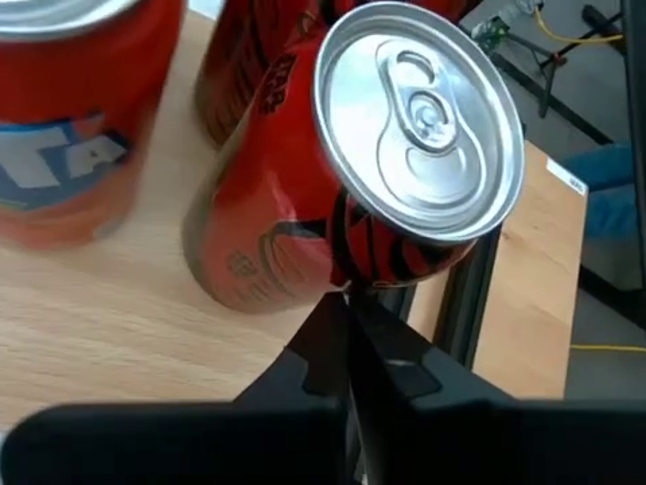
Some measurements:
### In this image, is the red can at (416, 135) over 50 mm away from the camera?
Yes

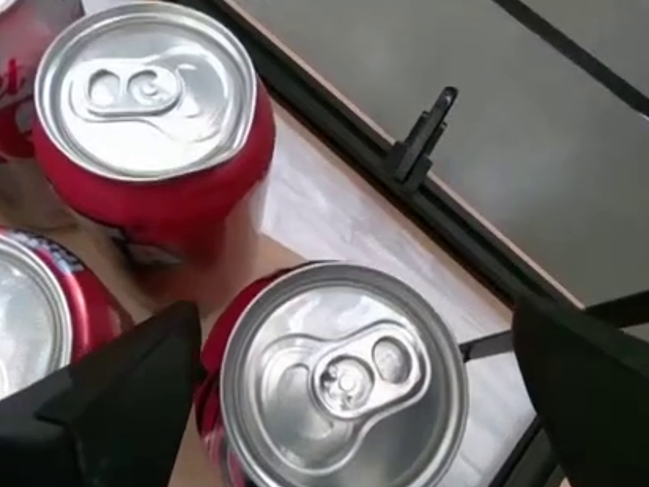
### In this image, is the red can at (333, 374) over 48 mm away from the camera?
Yes

